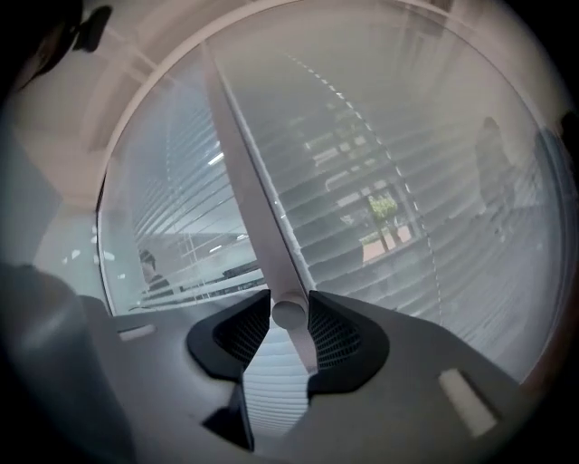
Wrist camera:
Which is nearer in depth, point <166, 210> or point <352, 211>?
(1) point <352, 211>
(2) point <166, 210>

1

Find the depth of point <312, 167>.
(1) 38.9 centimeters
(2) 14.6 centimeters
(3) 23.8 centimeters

2

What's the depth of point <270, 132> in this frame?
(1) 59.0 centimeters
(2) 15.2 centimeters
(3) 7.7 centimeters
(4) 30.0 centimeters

2

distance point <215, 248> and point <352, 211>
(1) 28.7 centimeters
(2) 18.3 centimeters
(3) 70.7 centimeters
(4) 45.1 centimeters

2

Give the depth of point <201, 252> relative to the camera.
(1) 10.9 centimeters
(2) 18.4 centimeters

2

